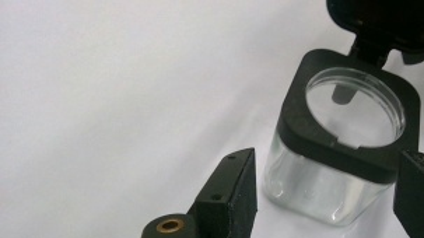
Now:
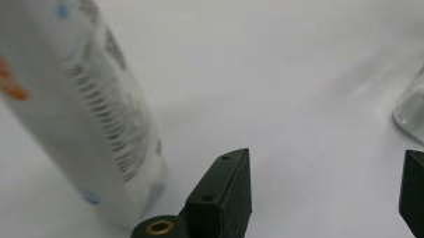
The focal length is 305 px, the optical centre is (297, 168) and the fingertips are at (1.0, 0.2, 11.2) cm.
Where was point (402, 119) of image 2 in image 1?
[277, 192]
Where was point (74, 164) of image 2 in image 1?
out of view
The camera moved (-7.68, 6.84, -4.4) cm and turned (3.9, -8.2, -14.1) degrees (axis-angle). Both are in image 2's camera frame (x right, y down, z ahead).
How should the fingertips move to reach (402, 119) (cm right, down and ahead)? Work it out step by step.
In image 1: (277, 192)
Lens distortion: small
Corrected for the turn = (277, 192) rotated by (-3.9, 8.2, 14.1) degrees = (312, 213)
Shift in y = 213 − 119 = 94 px
Pixels from centre = 213 − 168 = 45 px
Depth = (focal length × move down − pixels from centre × move ahead) / shift = (305 × 6.84 − 45 × (-4.4)) / 94 = (2086.2 − (-198)) / 94 = 2284.2 / 94 = 24.3 cm
Right of the camera = (x − centre x) × depth / focal length = (402 − 297) × 24.3 / 305 = 8.4 cm
Down from the camera = (y − centre y) × depth / focal length = (119 − 168) × 24.3 / 305 = -3.9 cm
From the fingertips = (right, down, depth) − fingertips = (8.4, -3.9, 24.3) − (1.0, 0.2, 11.2) = (7.4, -4.1, 13.1) cm
Between the fingers? no
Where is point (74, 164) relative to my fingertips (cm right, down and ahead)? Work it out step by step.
In image 1: out of view, so can't triangulate
Depth by eye ≈ 12.0 cm
Right of the camera = (x − centre x) × depth / focal length = (74 − 297) × 12.0 / 305 = -8.8 cm
Down from the camera = (y − centre y) × depth / focal length = (164 − 168) × 12.0 / 305 = -0.2 cm
From the fingertips = (right, down, depth) − fingertips = (-8.8, -0.2, 12.0) − (1.0, 0.2, 11.2) = (-9.8, -0.4, 0.8) cm
Between the fingers? no
